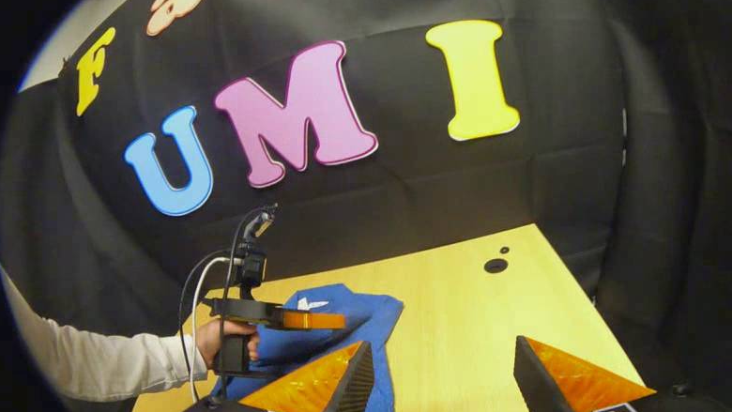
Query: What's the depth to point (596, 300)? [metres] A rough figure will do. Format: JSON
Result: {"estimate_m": 0.83}
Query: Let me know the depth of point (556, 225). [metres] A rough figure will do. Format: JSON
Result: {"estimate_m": 0.72}
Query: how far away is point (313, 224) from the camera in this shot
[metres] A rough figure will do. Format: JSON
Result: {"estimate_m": 0.79}
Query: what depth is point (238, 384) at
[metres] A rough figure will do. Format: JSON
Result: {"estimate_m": 0.46}
